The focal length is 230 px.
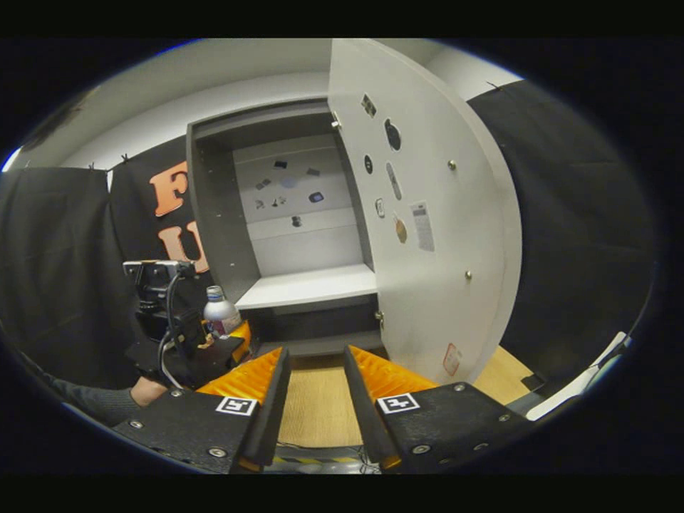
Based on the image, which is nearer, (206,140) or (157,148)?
(206,140)

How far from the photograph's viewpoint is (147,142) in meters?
0.840

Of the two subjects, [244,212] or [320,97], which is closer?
[320,97]

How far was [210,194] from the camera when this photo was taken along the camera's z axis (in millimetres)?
509

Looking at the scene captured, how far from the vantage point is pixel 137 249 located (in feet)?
2.922

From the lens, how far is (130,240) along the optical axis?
85.8 cm

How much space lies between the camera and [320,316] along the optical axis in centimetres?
89.7

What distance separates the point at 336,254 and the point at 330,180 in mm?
343

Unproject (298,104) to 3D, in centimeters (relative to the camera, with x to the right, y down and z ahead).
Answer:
(-9.5, -45.3, 46.3)

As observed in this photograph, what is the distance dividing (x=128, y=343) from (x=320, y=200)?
136.9cm

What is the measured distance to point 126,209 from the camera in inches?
32.36

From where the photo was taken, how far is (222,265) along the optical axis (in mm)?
533

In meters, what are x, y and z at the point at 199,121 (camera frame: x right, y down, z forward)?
(-0.346, -0.401, 0.398)

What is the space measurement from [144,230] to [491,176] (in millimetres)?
1399

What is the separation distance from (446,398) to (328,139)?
37.65 inches

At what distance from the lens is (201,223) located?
17.53 inches

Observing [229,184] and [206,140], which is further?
[229,184]
